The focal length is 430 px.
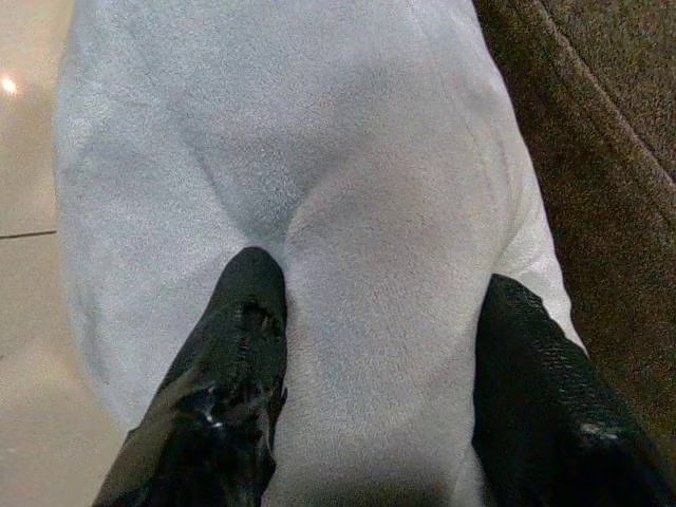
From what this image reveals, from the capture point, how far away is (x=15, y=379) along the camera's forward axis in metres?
0.365

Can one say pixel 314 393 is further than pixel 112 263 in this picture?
No

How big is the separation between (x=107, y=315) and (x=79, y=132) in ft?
0.172

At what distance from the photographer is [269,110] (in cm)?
8.2

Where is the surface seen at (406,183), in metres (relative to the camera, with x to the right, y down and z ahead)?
(0.012, -0.012, 0.076)

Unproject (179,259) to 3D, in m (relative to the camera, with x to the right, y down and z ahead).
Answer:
(-0.041, 0.003, 0.109)

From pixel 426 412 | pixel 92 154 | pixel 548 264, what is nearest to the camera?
pixel 426 412

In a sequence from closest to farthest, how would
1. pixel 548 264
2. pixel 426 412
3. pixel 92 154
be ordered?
pixel 426 412 < pixel 548 264 < pixel 92 154

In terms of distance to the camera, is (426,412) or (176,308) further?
(176,308)

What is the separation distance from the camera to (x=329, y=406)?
0.073 m

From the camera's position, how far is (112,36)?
10.2 centimetres

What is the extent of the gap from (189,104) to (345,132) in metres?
0.039

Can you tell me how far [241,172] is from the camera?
0.090 meters

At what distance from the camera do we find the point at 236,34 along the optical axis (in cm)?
8.3

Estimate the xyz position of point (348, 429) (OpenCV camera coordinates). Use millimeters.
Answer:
(2, 30, 72)

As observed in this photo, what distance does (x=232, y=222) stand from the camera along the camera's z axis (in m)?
0.097

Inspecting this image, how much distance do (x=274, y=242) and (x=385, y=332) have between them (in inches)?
1.21

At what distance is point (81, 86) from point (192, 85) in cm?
4.6

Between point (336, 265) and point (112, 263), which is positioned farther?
point (112, 263)

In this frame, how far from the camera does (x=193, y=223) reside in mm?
104

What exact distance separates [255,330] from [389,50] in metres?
0.055

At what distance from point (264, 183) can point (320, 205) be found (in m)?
0.015

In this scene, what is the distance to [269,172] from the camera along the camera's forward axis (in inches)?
3.36
